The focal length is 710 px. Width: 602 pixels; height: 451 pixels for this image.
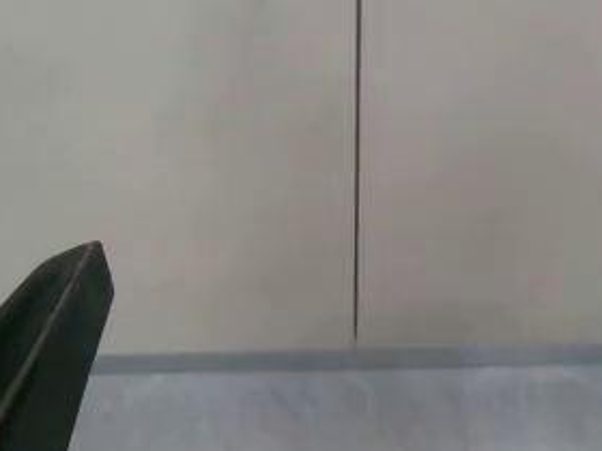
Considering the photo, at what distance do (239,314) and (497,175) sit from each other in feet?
1.031

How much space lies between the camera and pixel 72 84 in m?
0.558

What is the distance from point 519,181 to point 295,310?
10.78 inches

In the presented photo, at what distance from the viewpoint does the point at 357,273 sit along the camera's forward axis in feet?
2.343

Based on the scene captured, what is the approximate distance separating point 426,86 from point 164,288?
344 millimetres

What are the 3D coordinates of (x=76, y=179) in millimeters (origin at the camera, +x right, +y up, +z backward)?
(-195, 39, -626)

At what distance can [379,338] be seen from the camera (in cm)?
79.6

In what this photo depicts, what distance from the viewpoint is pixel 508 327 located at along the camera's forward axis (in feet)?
2.558

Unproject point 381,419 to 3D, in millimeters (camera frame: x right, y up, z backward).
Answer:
(105, -251, -885)

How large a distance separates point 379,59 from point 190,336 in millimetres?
399

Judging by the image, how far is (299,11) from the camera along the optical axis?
0.512 meters

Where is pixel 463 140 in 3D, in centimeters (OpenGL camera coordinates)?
(13.7, 7.0, -59.2)

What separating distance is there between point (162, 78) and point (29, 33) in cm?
9.8

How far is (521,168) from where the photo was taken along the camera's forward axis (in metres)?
0.613

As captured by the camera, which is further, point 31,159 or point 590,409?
point 590,409

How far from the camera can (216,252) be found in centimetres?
69.1

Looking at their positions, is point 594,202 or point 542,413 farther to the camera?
point 542,413

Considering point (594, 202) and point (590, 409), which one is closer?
point (594, 202)

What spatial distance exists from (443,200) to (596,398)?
42.6 cm

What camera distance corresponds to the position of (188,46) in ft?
1.747

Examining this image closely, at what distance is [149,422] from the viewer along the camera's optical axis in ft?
2.965
